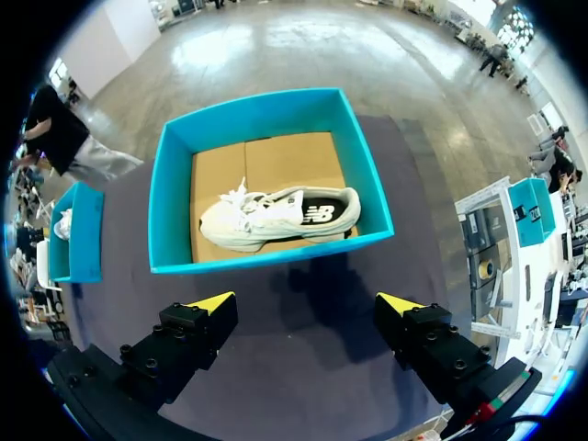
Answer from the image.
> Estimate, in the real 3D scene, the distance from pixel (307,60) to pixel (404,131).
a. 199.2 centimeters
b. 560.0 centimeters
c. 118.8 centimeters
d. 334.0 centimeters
a.
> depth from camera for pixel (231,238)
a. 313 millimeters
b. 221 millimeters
a.
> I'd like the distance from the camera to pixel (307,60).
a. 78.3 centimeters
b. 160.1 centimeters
b.
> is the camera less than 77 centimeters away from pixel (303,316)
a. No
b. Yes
b.
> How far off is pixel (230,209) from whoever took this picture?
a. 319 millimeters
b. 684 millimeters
a.
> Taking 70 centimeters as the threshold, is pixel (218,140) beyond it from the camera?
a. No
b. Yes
a.
